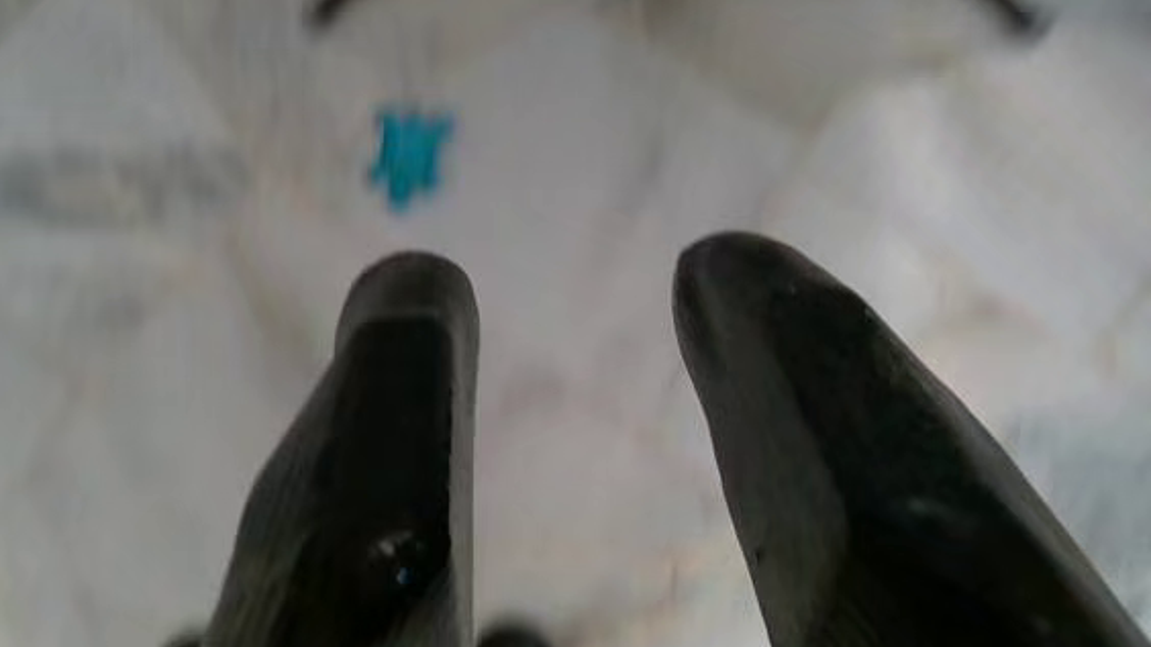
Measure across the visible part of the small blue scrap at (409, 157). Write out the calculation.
True size ≈ 9.0 cm
Opposite edges: (401, 210), (418, 111)
Size in the image = √((418 − 401)² + (210 − 111)²) = 100 px
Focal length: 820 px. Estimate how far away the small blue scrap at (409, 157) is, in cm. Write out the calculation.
Distance from the camera = focal length × true size / size in the image = 820 × 9.0 / 100 = 73.8 cm
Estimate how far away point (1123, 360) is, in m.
0.628
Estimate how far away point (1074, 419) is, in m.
0.625
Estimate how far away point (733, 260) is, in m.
0.090
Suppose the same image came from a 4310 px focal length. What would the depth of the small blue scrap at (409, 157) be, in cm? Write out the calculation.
Distance from the camera = focal length × true size / size in the image = 4310 × 9.0 / 100 = 387.9 cm
